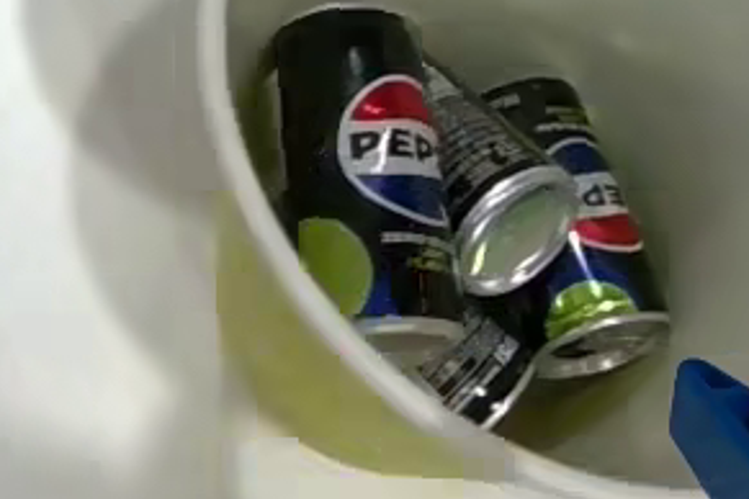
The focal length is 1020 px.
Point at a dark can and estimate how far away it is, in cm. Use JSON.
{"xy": [606, 299], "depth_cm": 33.9}
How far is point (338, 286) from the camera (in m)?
0.273
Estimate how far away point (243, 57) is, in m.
0.291
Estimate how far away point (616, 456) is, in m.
0.299
